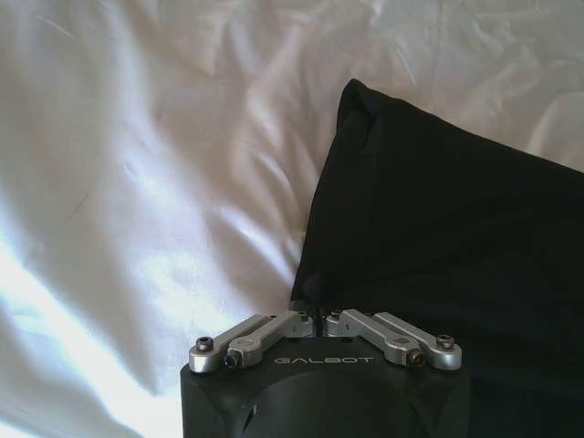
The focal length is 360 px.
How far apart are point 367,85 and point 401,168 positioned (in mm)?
97

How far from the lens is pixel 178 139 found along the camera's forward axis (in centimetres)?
23.2

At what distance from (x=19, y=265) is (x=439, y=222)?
0.931ft

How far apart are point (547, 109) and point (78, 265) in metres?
0.52

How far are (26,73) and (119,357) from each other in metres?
0.18

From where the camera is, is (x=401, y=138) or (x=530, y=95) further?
(x=530, y=95)

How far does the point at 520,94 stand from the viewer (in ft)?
1.41

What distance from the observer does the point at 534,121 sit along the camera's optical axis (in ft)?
1.36

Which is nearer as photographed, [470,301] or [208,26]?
[470,301]

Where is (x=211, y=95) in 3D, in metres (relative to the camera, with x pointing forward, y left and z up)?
(0.264, 0.060, 0.095)

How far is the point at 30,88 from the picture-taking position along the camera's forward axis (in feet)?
0.71

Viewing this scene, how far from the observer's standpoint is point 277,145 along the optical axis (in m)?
0.26

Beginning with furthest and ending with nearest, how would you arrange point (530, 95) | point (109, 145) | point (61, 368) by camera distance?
point (530, 95), point (109, 145), point (61, 368)

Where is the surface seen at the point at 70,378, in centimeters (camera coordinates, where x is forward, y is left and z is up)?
(18.0, 11.2, -7.7)

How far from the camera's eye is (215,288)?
0.20 meters

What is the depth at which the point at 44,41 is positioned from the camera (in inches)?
9.20

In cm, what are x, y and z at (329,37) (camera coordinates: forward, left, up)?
(34.9, -3.6, 18.2)

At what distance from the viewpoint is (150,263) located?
20.1cm

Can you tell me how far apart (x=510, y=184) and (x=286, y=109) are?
0.22 meters

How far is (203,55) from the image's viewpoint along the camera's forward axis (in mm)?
284

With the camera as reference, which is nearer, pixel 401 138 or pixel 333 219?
pixel 333 219

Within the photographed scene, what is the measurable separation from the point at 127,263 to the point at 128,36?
178mm

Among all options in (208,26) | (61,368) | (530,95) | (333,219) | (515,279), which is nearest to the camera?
(61,368)
